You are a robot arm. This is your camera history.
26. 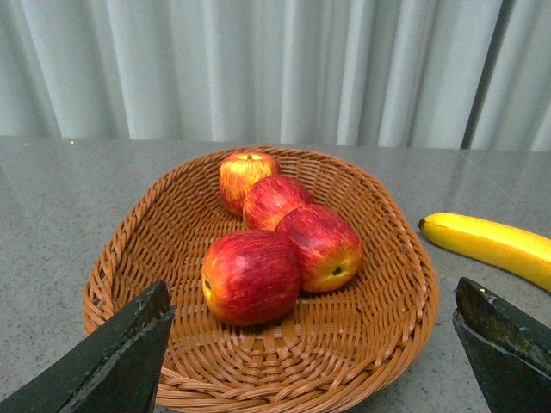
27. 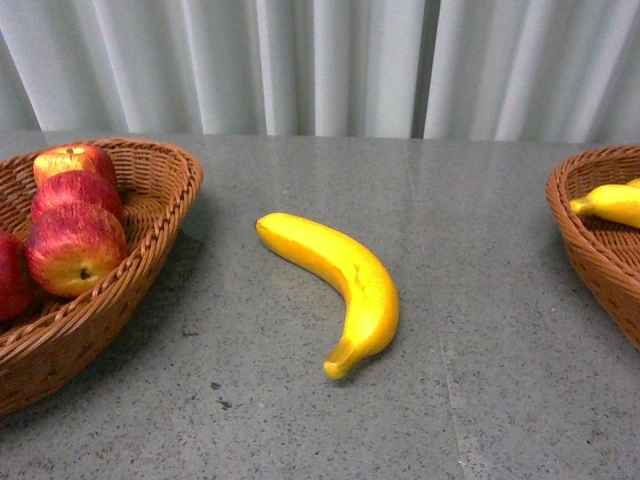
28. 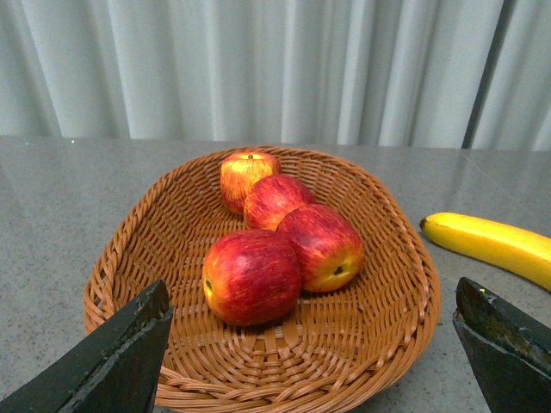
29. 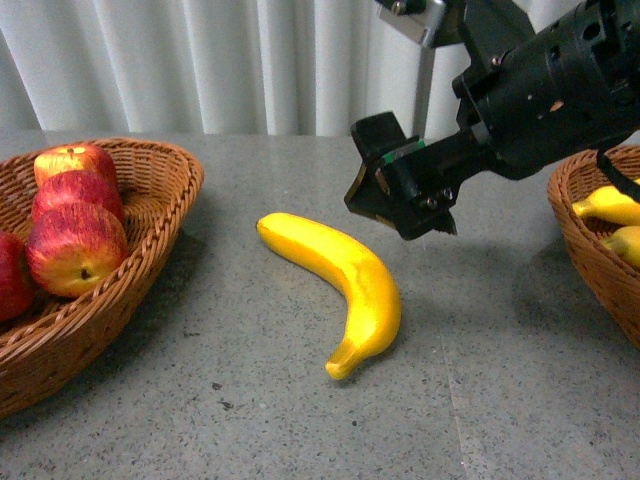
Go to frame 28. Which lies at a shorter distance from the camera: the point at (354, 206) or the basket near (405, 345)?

The basket near (405, 345).

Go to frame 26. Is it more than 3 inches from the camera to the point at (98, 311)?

Yes.

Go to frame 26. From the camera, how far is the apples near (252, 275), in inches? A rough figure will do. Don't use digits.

Nine inches.

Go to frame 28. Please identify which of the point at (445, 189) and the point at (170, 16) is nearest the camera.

The point at (445, 189).

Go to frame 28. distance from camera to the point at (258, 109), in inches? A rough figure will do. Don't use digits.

Twenty-six inches.

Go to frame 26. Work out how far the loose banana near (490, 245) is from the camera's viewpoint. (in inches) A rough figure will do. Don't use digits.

Thirteen inches.

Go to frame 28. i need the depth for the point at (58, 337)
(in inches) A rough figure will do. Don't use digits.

Ten inches.

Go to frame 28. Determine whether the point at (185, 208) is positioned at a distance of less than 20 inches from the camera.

Yes.

